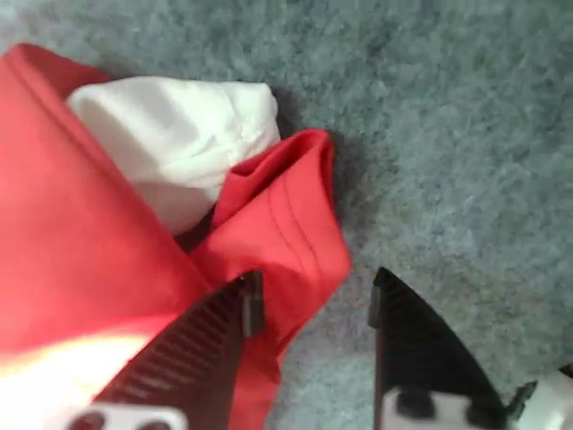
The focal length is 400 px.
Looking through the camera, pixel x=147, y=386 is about 8.4 cm away.
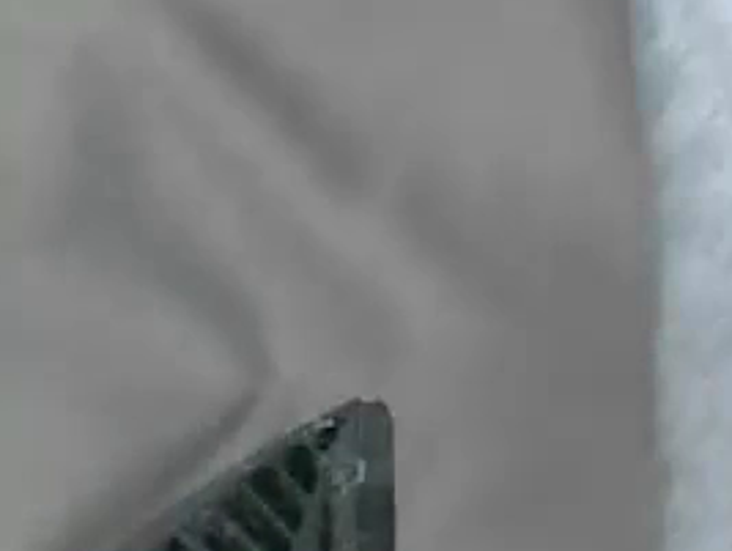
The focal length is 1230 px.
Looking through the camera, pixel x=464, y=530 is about 21.1 cm away.
